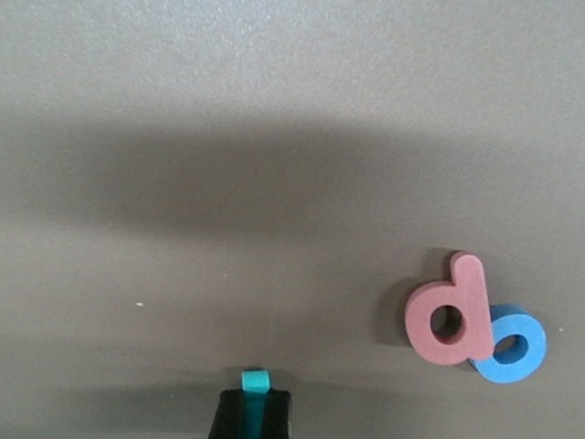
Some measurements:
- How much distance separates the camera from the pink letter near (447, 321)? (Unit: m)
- It's roughly 0.158 meters from the lens.
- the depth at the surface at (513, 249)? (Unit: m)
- I'd say 0.155 meters.
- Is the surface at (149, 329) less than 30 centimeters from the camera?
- Yes
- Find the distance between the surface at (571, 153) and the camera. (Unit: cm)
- 14.9 centimeters from the camera.
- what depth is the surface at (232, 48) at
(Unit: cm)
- That's 13.3 centimeters.
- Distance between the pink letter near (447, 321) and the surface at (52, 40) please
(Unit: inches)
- 5.5 inches
